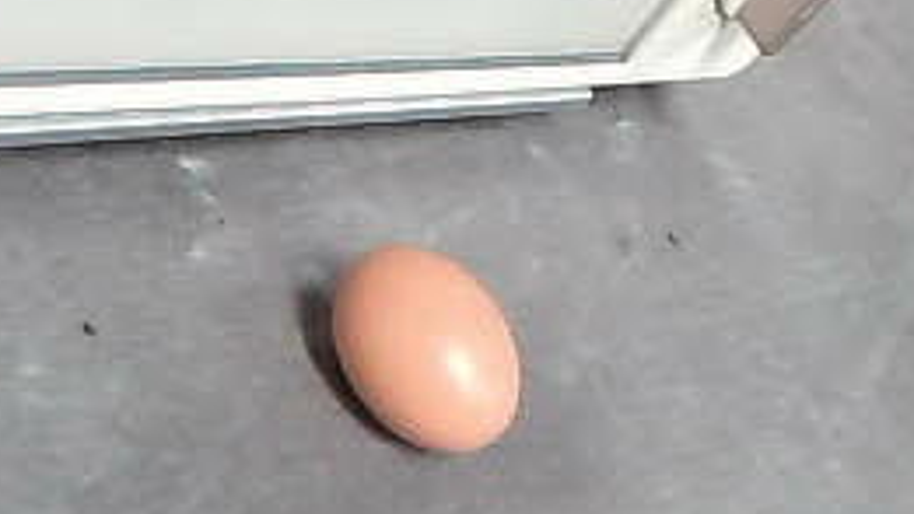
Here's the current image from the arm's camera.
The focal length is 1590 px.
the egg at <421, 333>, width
2.3 inches
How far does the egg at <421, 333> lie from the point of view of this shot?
16.2 inches
